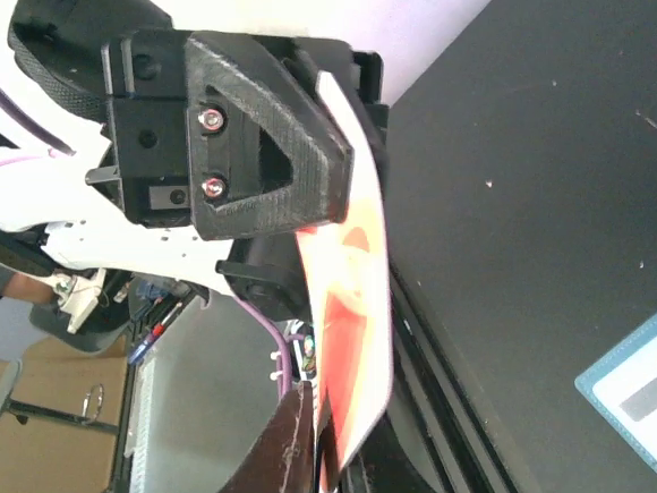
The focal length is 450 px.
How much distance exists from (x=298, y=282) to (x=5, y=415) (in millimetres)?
2561

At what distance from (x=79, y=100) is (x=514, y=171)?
353 mm

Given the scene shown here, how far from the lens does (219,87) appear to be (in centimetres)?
12.6

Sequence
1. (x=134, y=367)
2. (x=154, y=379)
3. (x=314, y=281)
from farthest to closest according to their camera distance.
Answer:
(x=134, y=367)
(x=154, y=379)
(x=314, y=281)

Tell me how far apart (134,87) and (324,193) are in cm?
8.3

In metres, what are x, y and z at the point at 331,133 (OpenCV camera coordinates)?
(0.001, -0.024, 0.096)

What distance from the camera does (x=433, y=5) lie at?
2.024 feet

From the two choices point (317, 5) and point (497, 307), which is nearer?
point (497, 307)

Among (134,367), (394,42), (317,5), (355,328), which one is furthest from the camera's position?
(134,367)

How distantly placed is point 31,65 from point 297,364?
39.0cm

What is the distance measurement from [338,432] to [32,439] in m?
2.761

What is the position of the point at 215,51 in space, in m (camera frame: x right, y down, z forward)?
(-0.032, -0.055, 0.124)

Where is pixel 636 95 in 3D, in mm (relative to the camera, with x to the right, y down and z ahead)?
(243, -119, 358)

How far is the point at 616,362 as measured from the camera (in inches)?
10.70

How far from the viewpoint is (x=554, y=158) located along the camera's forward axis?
1.264 ft

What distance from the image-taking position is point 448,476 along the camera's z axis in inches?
12.55

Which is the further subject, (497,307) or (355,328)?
(497,307)

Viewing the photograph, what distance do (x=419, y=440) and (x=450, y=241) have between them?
0.595ft

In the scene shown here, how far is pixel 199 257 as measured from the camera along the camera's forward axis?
39.5 centimetres

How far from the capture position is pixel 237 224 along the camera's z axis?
13.5 centimetres

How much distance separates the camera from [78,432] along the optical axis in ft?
7.440

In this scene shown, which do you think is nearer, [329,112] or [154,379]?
[329,112]

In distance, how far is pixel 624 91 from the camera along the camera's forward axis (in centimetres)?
36.8
